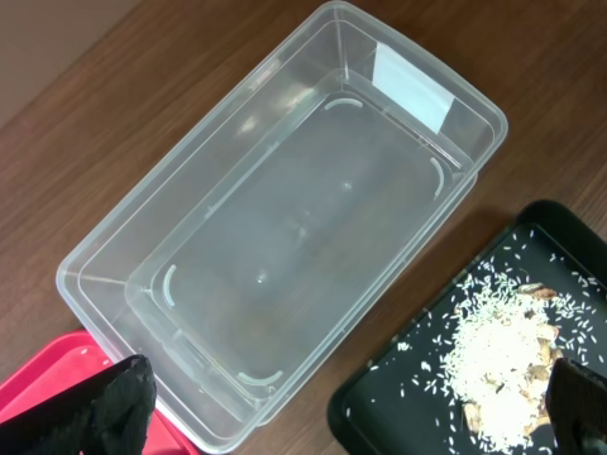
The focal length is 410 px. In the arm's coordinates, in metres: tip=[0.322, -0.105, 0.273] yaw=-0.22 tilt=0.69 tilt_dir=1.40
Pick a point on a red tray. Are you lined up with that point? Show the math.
Red tray: pixel (71, 359)
Where the gripper would land if it went straight down: (363, 345)
Offset right in the picture: about -0.273 m
Offset up in the picture: about -0.017 m
Picture right, in the arm's axes = (cos(yaw), sin(yaw)) = (cos(-0.22), sin(-0.22)) = (0.976, -0.218)
Picture up, in the arm's axes = (-sin(yaw), cos(yaw)) = (0.218, 0.976)
Move = offset right * picture right + offset up * picture up = -0.273 * (0.976, -0.218) + (-0.017) * (0.218, 0.976) = (-0.270, 0.043) m
Target = tip + move = (0.322, -0.105) + (-0.270, 0.043) = (0.052, -0.062) m
Length of the move = sqrt((-0.270)^2 + 0.043^2) = 0.273 m
Lined up (within 0.02 m)? 0.273 >= 0.02, so no
